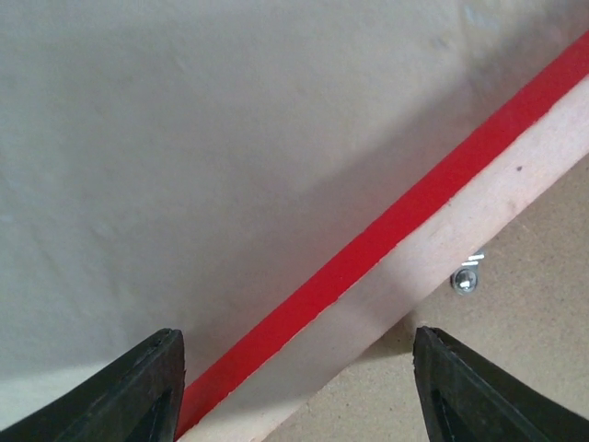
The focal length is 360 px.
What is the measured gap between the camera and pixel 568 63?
0.090 m

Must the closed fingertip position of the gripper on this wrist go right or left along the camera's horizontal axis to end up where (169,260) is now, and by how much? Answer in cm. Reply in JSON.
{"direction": "left", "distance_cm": 3.5}

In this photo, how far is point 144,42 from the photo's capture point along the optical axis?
0.083 m

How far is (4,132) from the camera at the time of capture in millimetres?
83

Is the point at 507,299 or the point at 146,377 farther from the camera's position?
the point at 507,299

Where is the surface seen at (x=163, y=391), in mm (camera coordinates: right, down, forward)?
(-30, 39, 82)

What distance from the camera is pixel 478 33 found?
0.092 m

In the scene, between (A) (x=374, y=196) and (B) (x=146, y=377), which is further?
(A) (x=374, y=196)

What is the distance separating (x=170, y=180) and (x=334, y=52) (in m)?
0.052

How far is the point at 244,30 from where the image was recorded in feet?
0.281

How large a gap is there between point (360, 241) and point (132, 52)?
7.3cm

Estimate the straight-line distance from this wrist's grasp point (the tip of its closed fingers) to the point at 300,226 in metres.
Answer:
0.033

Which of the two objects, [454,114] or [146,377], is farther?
[454,114]

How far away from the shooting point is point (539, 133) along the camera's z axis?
0.272 ft

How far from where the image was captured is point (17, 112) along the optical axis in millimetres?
83

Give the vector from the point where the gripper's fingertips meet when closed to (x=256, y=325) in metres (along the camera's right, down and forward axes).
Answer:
(-0.013, -0.004, 0.008)

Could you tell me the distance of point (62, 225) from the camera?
0.089 m

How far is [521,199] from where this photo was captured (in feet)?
0.283

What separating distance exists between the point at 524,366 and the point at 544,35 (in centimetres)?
9.6

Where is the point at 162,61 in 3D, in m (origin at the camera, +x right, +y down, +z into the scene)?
(-0.032, -0.038, 0.085)

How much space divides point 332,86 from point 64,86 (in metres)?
0.064

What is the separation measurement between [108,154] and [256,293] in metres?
0.052

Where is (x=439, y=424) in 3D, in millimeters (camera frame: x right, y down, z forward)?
(32, 45, 80)

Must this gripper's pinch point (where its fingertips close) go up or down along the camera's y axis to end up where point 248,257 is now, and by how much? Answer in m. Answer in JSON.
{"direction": "up", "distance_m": 0.024}

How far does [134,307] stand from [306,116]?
0.068 metres
